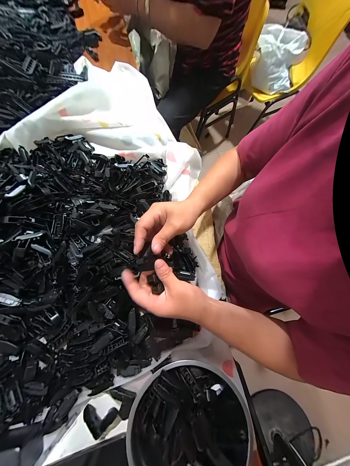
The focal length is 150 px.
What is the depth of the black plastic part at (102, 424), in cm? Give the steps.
Endpoints: (95, 408), (95, 440)
Real size ≈ 6.2 cm
Size in the image = 440 - 408 = 32 px
Distance = focal length * real size / size in the image = 150 * 6.2 / 32 = 29.1 cm
